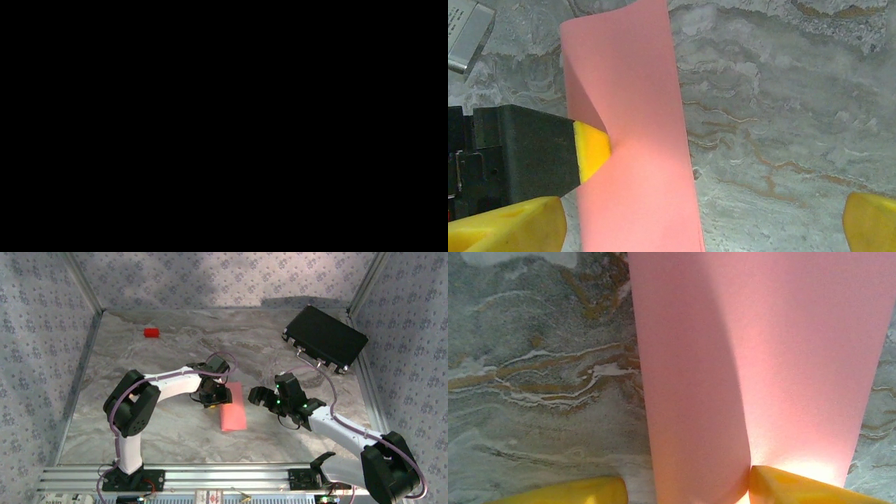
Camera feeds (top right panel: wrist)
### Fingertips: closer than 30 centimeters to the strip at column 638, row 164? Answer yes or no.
Yes.

